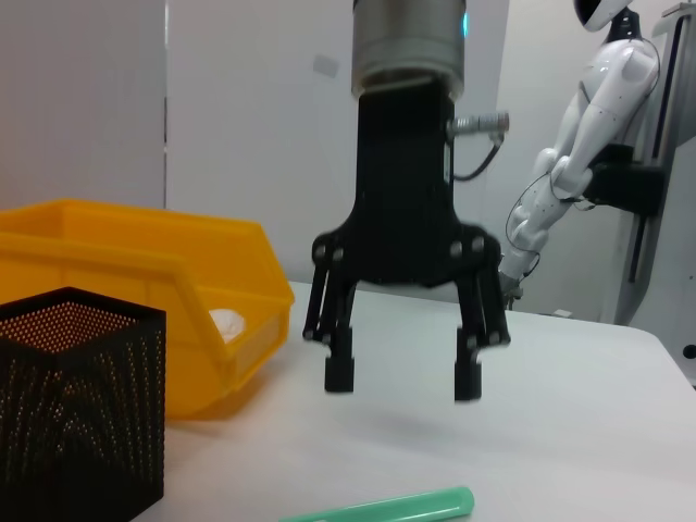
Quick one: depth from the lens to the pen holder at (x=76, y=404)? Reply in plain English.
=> The depth of the pen holder at (x=76, y=404) is 30.2 cm.
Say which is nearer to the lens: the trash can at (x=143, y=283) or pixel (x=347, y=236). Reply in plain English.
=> The trash can at (x=143, y=283) and pixel (x=347, y=236) differ in depth, and the closer of them is pixel (x=347, y=236).
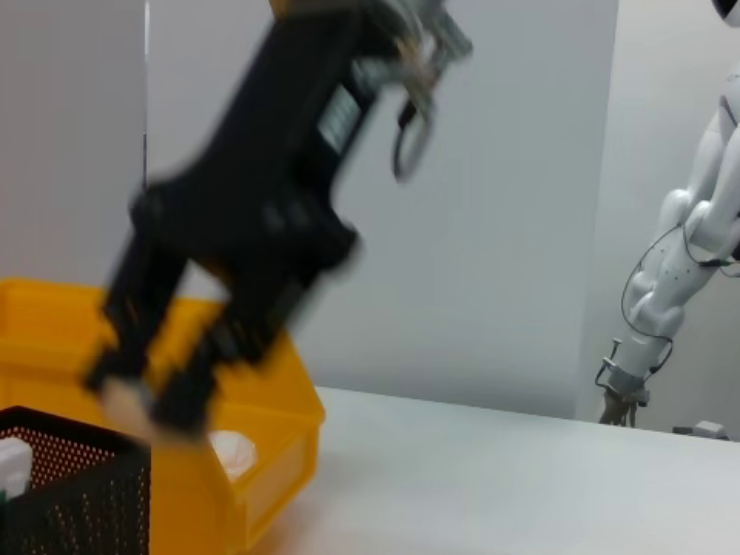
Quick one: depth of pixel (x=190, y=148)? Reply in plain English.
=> The depth of pixel (x=190, y=148) is 85.5 cm.
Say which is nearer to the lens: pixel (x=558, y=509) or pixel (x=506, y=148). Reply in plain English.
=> Pixel (x=558, y=509) and pixel (x=506, y=148) differ in depth, and the closer of them is pixel (x=558, y=509).
